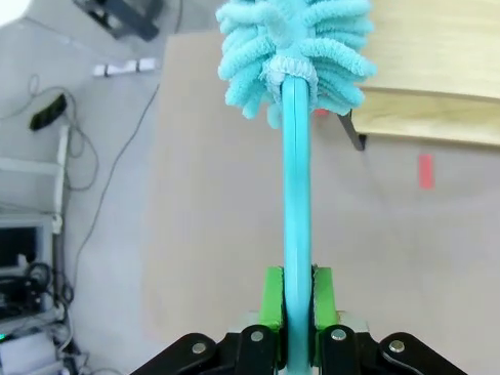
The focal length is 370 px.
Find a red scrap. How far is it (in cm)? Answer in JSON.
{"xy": [426, 171], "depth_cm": 55.0}
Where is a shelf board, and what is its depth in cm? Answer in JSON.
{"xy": [493, 25], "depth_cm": 21.5}
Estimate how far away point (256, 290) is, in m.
0.611
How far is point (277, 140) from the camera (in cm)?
61.0
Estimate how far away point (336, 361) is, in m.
0.094
